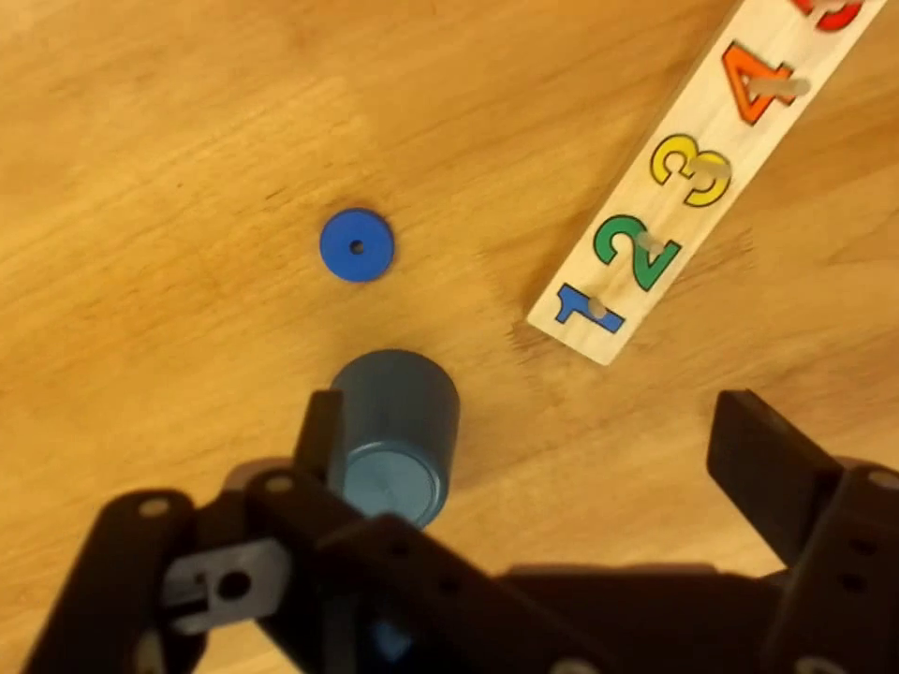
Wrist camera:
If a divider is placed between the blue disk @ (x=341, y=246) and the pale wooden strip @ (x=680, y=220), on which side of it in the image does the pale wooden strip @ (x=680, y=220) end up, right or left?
right

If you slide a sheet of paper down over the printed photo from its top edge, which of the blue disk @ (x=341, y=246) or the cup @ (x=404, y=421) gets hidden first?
the blue disk

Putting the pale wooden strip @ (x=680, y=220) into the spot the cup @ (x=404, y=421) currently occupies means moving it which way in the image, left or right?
left

